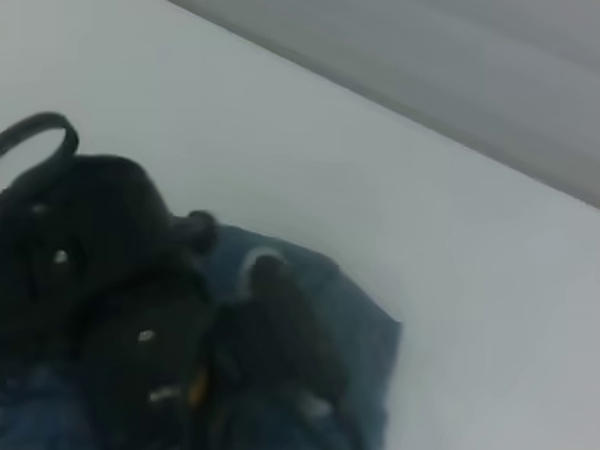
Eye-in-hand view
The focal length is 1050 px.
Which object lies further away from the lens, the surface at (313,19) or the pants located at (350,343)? the surface at (313,19)
